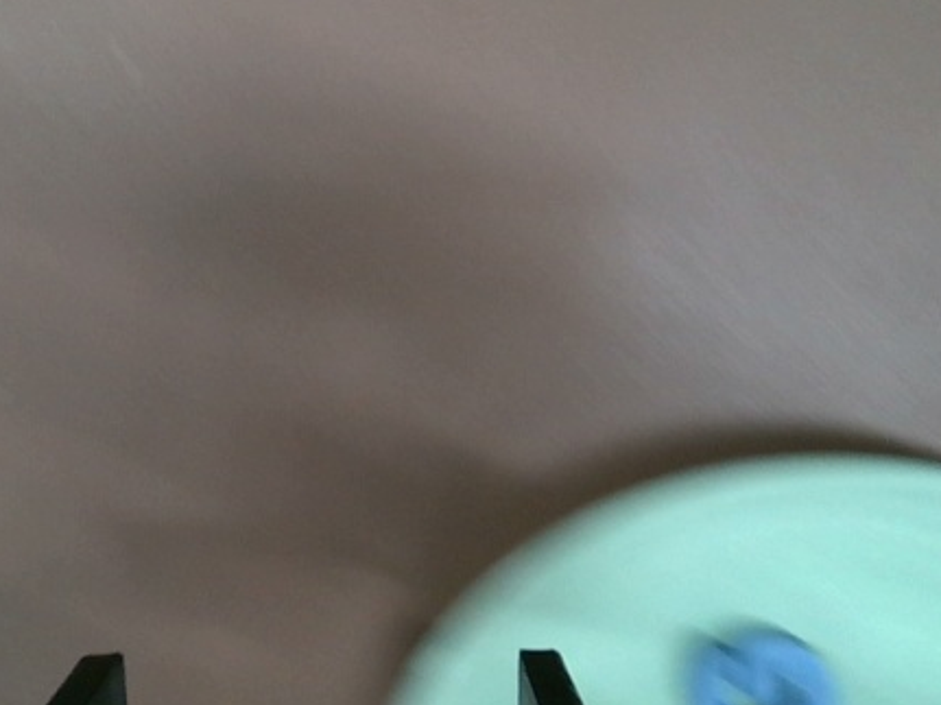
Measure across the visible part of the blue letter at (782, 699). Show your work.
Real size ≈ 3.2 cm
Opposite edges: (686, 699), (837, 699)
Size in pixels = 837 − 686 = 151 px
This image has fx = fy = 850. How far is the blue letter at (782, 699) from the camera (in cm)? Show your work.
Distance = focal length × real size / size in pixels = 850 × 3.2 / 151 = 18.0 cm
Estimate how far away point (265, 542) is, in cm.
21.5
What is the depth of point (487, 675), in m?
0.194
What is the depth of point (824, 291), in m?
0.183
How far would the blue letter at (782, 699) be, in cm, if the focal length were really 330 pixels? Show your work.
Distance = focal length × real size / size in pixels = 330 × 3.2 / 151 = 7.0 cm
